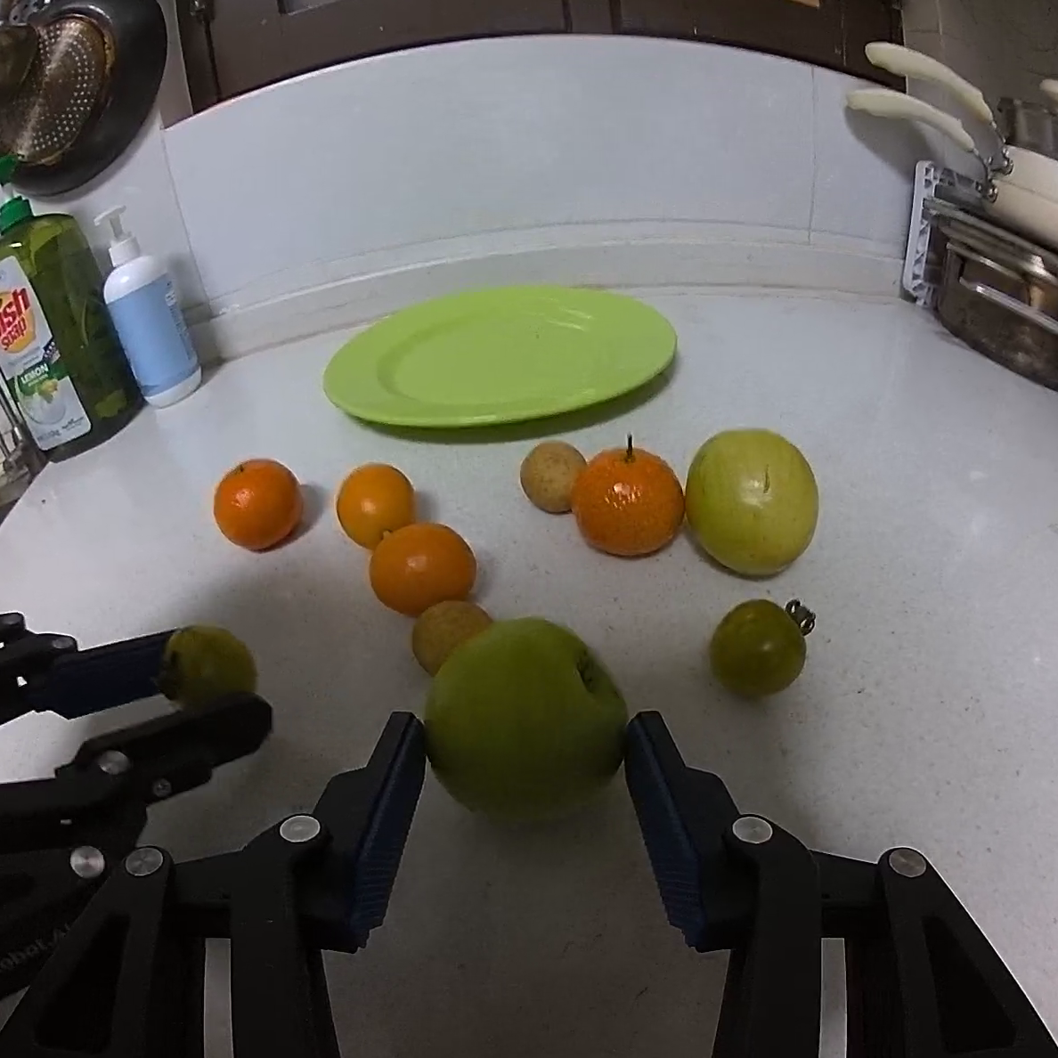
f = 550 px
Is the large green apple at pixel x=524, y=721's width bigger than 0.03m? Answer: Yes.
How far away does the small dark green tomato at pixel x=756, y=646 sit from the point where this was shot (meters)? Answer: Around 0.143m.
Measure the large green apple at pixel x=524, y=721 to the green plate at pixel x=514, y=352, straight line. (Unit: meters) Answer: Around 0.289m.
